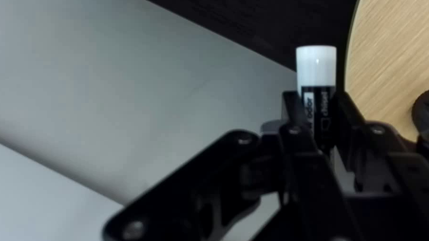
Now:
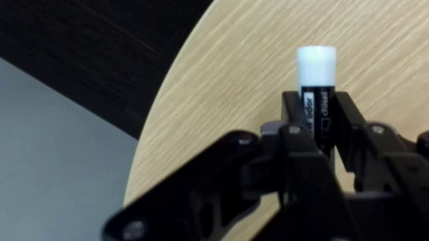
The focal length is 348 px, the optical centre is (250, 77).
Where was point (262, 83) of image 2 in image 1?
out of view
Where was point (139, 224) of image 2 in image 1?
on the gripper
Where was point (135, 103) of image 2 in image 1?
[262, 31]
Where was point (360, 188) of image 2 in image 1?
on the gripper
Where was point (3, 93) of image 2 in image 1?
[172, 30]
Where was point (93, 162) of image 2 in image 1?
[249, 75]
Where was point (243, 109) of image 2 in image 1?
out of view
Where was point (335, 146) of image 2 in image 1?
on the gripper
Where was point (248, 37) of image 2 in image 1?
out of view
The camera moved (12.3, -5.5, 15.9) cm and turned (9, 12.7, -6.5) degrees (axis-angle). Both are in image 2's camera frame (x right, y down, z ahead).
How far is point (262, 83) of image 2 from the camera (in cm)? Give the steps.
Same point in image 1: out of view, so can't triangulate
Depth ≈ 26.2 cm
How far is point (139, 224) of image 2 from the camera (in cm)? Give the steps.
Same point in image 1: it moves with the camera, so can't triangulate
Depth ≈ 8.3 cm
